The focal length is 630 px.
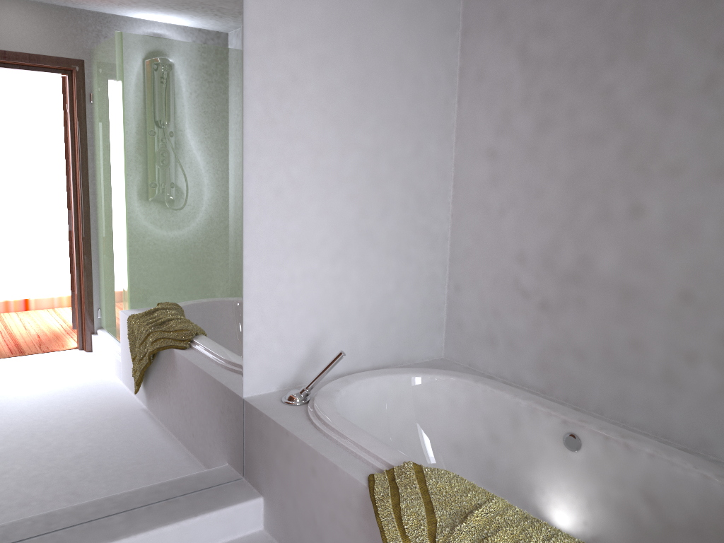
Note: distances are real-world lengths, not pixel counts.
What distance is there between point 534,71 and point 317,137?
897 millimetres

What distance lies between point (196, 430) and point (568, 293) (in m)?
1.49

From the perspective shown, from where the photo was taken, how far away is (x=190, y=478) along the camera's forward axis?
7.57 feet

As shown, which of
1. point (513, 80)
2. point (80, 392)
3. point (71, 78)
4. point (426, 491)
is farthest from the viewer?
point (513, 80)

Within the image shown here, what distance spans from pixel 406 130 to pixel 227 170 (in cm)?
85

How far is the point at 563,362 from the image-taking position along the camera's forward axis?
2.45 metres

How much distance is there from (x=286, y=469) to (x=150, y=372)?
0.58 meters

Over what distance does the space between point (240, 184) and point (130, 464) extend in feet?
3.44

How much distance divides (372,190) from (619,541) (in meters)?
1.57

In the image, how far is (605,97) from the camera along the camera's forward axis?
87.8 inches

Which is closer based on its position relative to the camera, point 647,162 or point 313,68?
point 647,162

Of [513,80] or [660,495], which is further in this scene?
[513,80]

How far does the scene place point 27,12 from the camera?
5.89ft

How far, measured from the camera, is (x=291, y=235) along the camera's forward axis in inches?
95.7

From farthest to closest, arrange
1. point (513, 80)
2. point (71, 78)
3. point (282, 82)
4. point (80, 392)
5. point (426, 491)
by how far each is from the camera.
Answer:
point (513, 80), point (282, 82), point (80, 392), point (71, 78), point (426, 491)

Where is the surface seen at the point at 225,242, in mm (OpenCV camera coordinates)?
(-491, -103, 2252)

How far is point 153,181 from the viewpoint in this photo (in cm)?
207

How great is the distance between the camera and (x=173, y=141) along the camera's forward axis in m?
2.09

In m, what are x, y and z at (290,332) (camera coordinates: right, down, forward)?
(-0.28, 0.24, 2.49)

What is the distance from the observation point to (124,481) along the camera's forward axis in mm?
2161

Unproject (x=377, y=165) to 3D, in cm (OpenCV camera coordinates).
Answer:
(7, -44, 262)

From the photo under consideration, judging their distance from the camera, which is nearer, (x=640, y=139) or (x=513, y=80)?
(x=640, y=139)

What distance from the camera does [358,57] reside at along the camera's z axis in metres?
2.49
